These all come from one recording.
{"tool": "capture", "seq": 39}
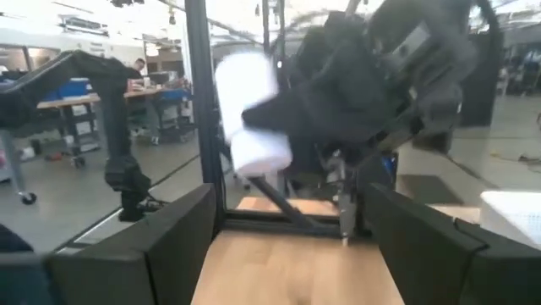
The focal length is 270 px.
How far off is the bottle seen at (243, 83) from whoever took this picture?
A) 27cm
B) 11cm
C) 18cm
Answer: C
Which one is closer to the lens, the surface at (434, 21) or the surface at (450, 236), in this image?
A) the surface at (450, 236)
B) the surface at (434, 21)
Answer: A
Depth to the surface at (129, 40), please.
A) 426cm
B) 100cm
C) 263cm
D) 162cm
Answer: A
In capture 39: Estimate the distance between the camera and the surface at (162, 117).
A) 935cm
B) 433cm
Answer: B
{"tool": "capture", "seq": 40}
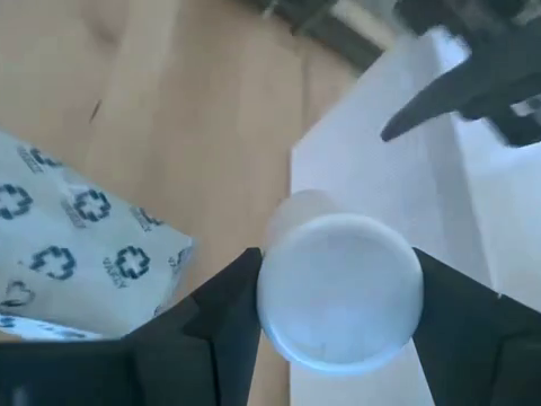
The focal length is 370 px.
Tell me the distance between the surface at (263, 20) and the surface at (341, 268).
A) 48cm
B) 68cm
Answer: A
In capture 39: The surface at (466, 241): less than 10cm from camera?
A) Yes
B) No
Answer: A
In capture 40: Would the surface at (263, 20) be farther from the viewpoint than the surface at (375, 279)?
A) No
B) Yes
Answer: B
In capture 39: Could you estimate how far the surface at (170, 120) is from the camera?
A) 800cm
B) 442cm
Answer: B
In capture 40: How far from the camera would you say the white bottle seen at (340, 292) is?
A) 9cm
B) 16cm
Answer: A
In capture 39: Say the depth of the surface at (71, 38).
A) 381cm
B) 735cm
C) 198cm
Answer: A
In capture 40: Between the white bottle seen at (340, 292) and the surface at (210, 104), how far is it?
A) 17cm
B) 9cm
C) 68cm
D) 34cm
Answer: D
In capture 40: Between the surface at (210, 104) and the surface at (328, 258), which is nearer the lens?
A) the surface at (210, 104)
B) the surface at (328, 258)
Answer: B
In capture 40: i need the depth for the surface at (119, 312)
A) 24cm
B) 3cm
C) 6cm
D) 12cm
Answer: A
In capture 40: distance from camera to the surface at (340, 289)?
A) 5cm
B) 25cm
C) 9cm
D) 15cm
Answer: C
